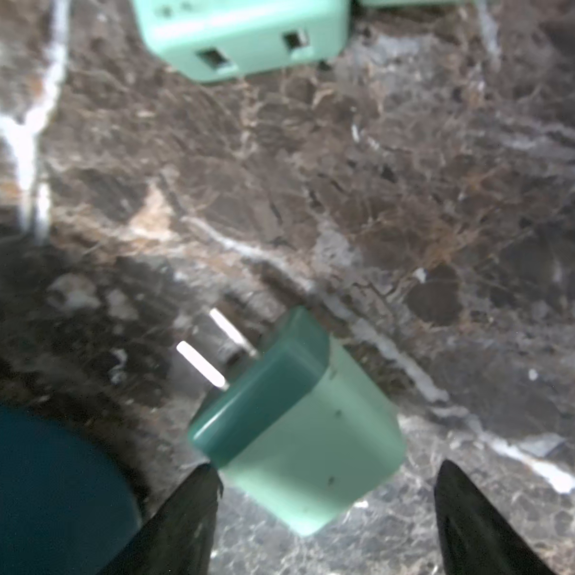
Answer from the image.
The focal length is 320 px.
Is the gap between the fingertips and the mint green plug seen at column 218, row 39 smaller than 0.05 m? no
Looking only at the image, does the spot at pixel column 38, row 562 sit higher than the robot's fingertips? no
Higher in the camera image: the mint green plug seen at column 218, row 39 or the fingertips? the mint green plug seen at column 218, row 39
